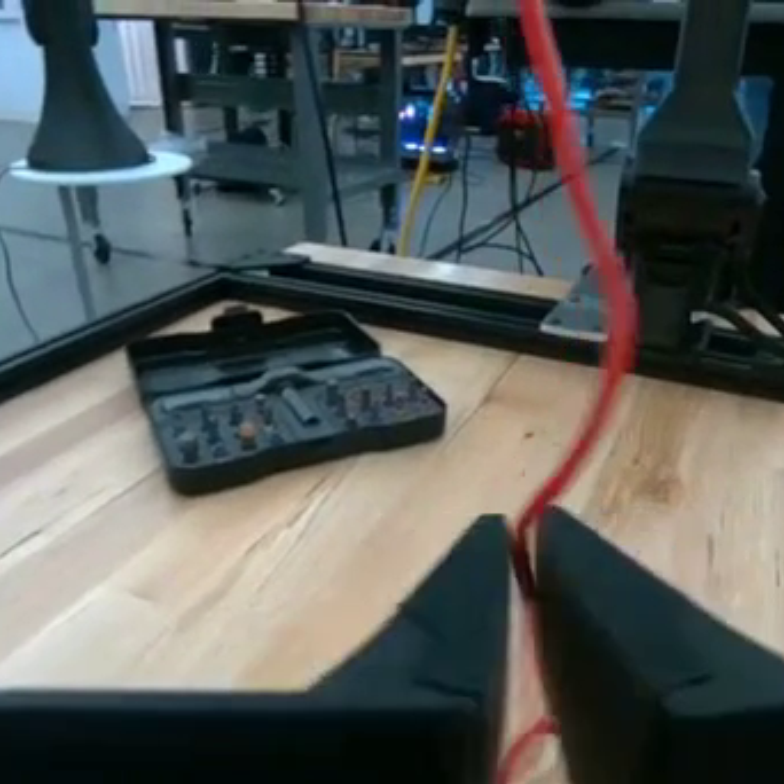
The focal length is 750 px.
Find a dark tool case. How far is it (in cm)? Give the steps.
Pixel: (276, 397)
Edges: (149, 417), (392, 360)
Apparent span = √((392 − 149)² + (417 − 360)²) = 250 px
Actual span ≈ 15.2 cm
Depth = focal length × actual span ÷ apparent span = 750 × 15.2 ÷ 250 = 45.6 cm
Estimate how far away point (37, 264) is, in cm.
297.9
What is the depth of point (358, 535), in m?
0.35
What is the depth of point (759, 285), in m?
0.87
